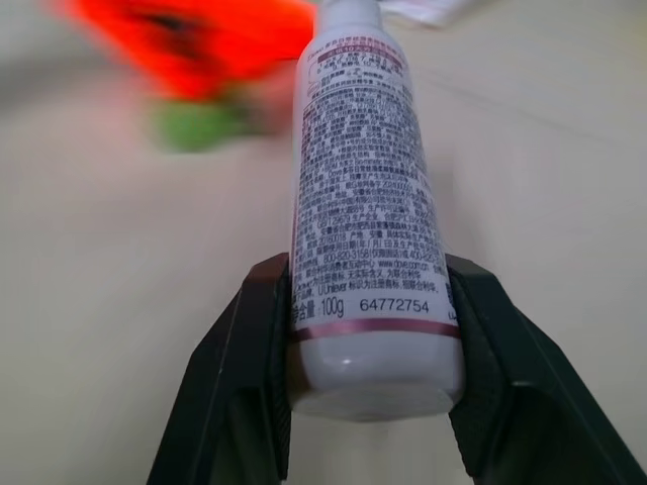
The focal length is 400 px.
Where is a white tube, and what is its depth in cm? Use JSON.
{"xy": [376, 351], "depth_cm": 6.1}
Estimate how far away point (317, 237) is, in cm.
7.3
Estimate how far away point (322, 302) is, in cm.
6.7
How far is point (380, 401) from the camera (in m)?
0.068
